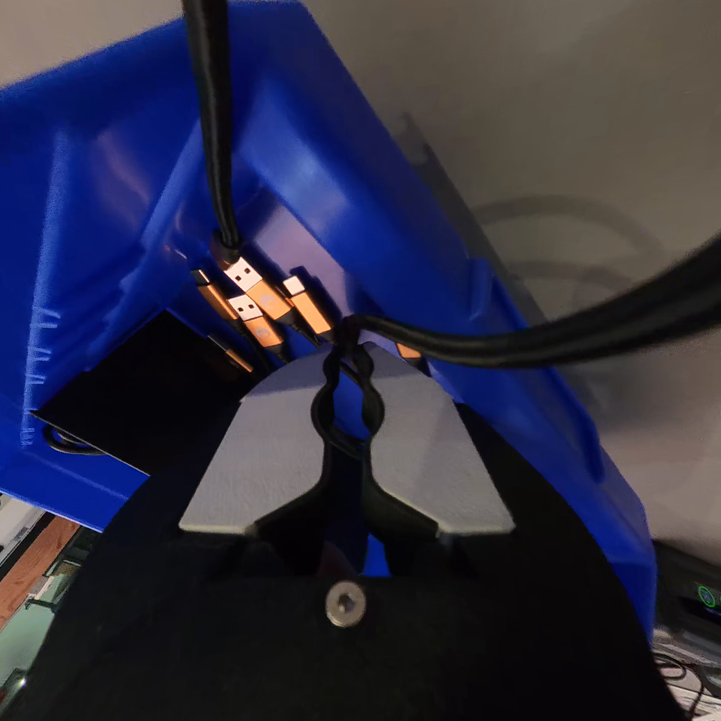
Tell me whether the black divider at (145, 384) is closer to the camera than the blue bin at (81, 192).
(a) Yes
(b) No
b
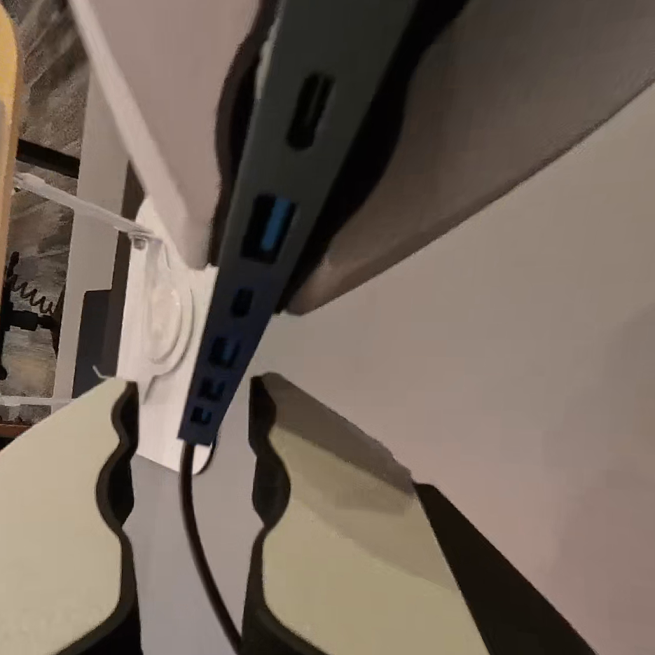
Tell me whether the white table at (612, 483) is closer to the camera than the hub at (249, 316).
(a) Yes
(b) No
b
